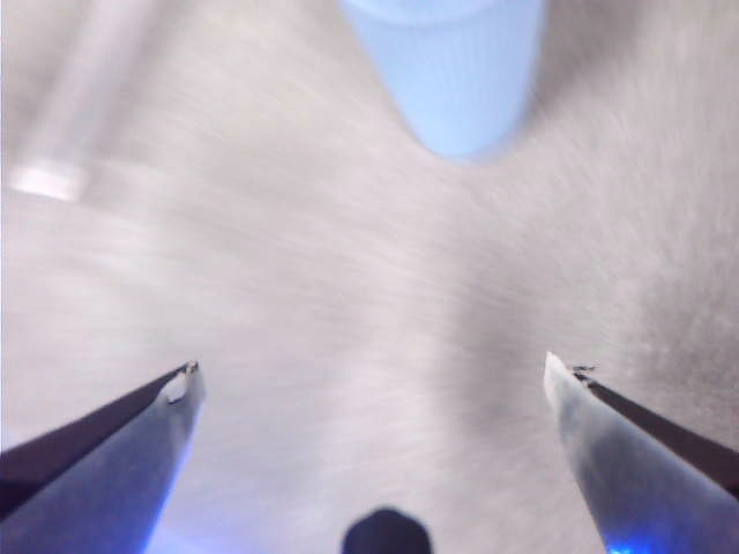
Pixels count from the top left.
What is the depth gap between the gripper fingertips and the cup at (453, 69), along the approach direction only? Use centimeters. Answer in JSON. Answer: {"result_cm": 10.2}
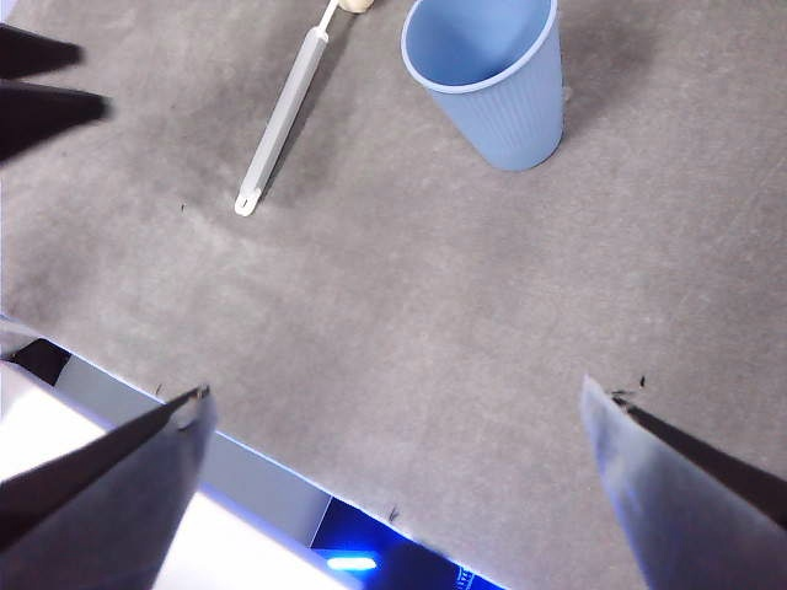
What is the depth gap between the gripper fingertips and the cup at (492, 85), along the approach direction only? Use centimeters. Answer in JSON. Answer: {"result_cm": 17.3}
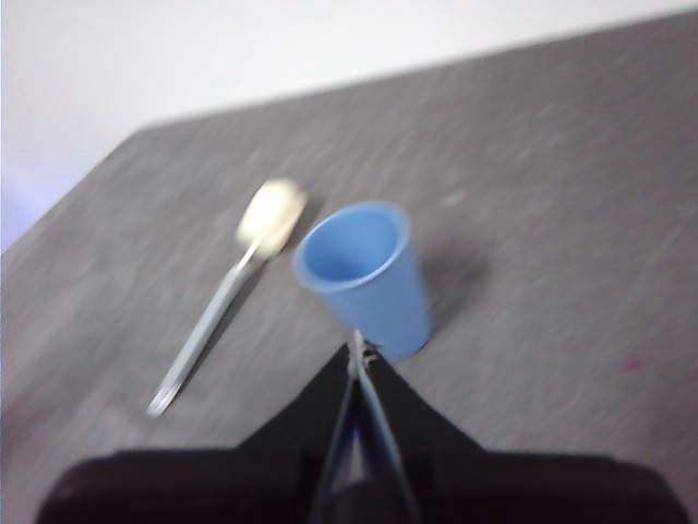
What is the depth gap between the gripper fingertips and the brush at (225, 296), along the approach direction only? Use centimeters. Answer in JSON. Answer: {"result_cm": 34.5}
